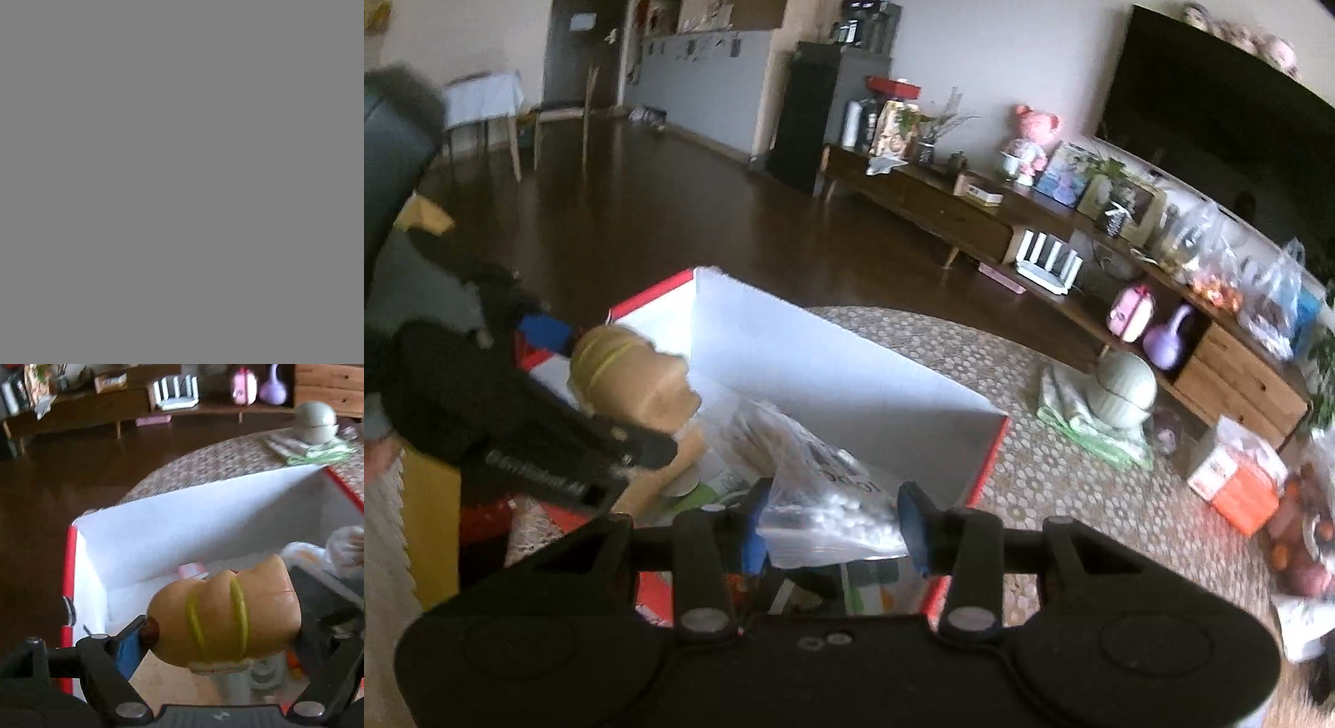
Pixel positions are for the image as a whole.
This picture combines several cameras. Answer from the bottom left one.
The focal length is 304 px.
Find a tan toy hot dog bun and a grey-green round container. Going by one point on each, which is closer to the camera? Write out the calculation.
Tan toy hot dog bun: at (228, 614), depth ≈ 11.6 cm
Grey-green round container: at (317, 423), depth ≈ 51.7 cm
Compare the depths: 11.6 < 51.7
Answer: tan toy hot dog bun
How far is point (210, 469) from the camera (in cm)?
52.8
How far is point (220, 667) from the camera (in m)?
0.119
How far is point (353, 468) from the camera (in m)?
0.515
